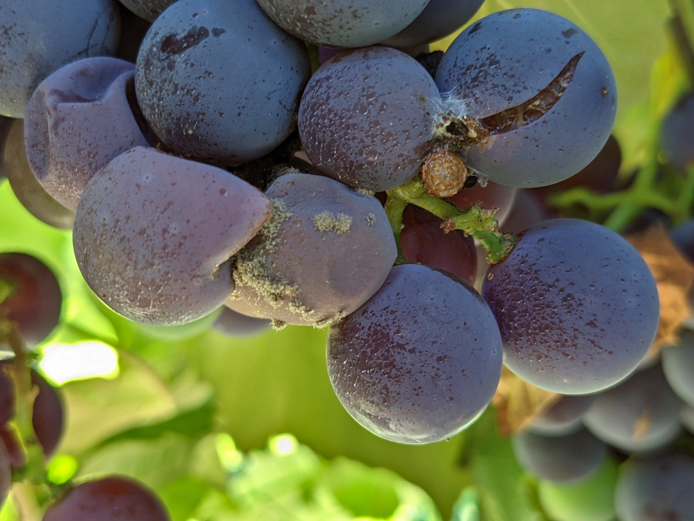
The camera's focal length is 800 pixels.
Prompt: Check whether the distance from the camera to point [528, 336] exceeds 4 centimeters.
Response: yes

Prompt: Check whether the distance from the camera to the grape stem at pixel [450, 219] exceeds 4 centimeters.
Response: yes

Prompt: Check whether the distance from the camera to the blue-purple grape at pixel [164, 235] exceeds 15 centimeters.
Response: no

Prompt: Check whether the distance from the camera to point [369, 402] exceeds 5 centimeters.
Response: yes

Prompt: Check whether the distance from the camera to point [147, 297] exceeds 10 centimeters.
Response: no

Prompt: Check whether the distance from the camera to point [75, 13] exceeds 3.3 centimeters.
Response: yes

